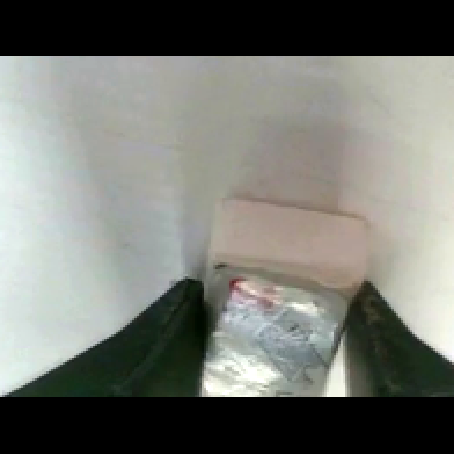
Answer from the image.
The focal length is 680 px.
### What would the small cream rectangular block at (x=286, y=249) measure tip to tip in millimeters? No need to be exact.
About 30 millimetres

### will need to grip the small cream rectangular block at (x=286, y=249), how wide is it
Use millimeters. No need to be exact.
About 13 millimetres

